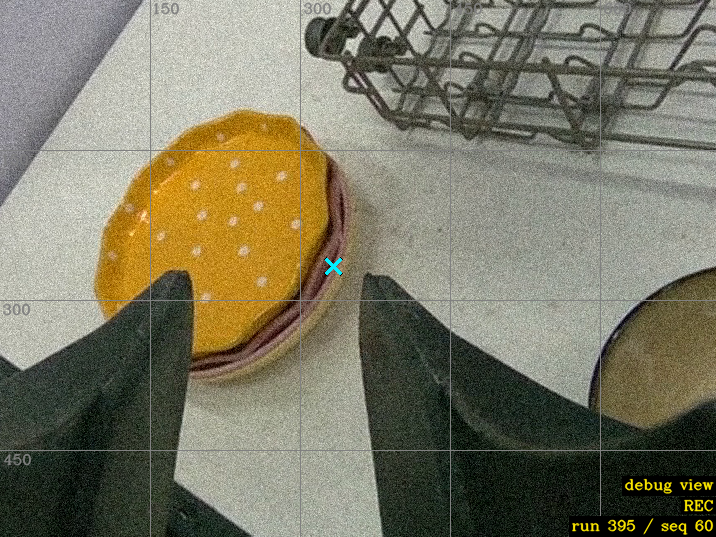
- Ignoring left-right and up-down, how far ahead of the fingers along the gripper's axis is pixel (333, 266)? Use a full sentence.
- The approach depth from the fingertips to pixel (333, 266) is about 18.1 cm.
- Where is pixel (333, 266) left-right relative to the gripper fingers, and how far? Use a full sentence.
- The horizontal offset in the image from the tool tip to pixel (333, 266) is 3.3 cm right.
